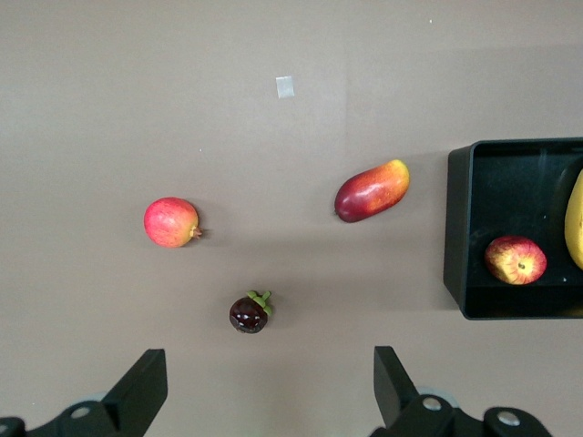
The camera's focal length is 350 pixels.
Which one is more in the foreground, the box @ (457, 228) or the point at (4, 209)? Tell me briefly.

The box @ (457, 228) is closer.

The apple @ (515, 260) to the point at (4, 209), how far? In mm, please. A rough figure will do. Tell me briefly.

Close to 811 mm.

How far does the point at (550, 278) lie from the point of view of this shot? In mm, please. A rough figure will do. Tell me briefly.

Estimated at 564 mm.

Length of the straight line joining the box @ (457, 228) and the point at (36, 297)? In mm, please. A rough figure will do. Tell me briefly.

Just about 709 mm.

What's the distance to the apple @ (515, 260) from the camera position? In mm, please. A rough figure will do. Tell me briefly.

Maybe 497 mm.

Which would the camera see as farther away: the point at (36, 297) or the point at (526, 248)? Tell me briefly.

The point at (36, 297) is farther.

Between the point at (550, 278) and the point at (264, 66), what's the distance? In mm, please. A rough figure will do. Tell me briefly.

That's roughly 562 mm.

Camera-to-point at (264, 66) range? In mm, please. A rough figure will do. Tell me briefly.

The point at (264, 66) sits about 525 mm away.

